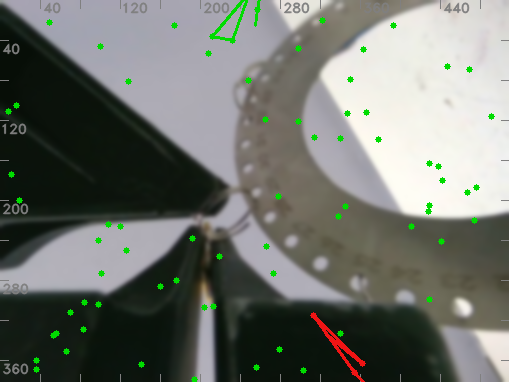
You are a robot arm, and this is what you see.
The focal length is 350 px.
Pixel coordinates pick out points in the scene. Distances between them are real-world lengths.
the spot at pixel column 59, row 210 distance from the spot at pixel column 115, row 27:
71.2 cm
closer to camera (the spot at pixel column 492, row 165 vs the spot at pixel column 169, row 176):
The spot at pixel column 169, row 176
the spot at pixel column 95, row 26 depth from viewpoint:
68.0 cm
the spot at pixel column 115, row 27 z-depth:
68.1 cm
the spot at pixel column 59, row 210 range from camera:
9.8 cm
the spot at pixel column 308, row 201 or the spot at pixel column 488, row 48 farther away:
The spot at pixel column 488, row 48
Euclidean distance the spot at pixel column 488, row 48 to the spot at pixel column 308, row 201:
21.4 cm
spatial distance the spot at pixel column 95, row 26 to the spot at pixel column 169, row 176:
73.4 cm
